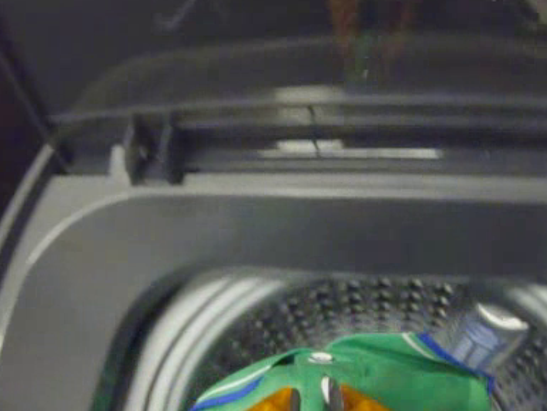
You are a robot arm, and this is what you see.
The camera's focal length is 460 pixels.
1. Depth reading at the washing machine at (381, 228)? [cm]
About 19.1 cm.
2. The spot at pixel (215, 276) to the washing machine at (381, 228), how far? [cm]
About 11.3 cm.
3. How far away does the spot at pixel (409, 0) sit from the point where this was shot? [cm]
About 15.3 cm.
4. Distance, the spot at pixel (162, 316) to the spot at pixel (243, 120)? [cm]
About 14.1 cm.
